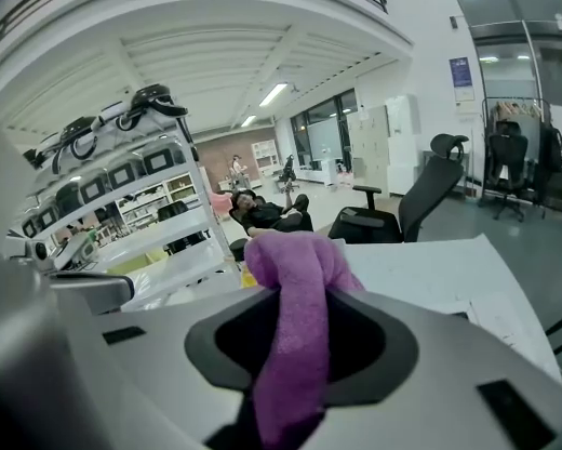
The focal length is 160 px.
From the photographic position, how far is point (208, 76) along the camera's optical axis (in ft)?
6.328

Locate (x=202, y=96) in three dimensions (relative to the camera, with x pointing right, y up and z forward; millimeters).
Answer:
(-1660, 2485, 2588)

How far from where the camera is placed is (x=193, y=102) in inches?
106.64

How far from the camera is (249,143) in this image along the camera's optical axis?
5.046 metres

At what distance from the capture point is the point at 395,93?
188.3 centimetres

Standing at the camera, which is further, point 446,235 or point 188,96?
point 188,96

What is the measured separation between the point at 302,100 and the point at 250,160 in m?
2.553

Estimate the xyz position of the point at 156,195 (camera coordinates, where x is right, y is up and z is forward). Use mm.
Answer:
(-4351, 915, 5010)

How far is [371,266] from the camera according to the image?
385 millimetres

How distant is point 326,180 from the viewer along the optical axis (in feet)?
13.865

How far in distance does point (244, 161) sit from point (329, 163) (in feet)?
9.172

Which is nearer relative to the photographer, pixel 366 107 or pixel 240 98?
pixel 366 107

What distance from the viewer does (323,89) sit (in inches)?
126.21

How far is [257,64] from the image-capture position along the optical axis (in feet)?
6.340

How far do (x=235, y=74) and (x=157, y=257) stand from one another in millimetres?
3011

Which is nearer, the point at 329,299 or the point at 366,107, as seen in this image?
the point at 329,299

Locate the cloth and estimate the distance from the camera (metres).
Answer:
(297, 330), 0.080 metres

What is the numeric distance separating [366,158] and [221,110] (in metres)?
3.899
